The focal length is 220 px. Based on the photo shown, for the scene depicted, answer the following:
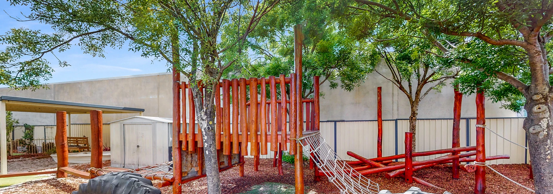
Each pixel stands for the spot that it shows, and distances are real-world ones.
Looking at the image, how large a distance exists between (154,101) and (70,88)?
211 inches

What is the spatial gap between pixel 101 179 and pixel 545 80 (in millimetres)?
5459

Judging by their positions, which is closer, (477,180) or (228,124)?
(228,124)

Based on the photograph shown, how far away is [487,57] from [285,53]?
4.61 meters

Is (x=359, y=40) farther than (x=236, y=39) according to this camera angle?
Yes

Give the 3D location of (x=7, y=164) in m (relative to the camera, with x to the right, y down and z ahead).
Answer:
(-9.10, 2.30, 7.20)

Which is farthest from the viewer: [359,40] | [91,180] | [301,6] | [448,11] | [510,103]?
[510,103]

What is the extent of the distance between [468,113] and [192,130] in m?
8.24

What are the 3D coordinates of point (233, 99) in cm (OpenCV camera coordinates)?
(-66, 4, 331)

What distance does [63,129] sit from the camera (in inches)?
209

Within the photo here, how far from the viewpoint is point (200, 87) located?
3.29m

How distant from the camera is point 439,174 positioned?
16.7 ft

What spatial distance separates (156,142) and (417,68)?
7.49 meters

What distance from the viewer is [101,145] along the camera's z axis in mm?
5085

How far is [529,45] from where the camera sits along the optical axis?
2.69m

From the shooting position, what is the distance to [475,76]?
353 centimetres

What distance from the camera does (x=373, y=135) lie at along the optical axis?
22.4 feet

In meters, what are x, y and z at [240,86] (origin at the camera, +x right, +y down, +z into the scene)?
(-0.55, -0.16, 3.27)

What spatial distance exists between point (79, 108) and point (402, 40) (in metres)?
9.90

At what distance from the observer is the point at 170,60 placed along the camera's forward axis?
297 centimetres

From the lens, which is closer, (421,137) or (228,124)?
(228,124)

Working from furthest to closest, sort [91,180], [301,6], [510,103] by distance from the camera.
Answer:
[510,103], [301,6], [91,180]

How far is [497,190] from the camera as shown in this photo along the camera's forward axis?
408cm
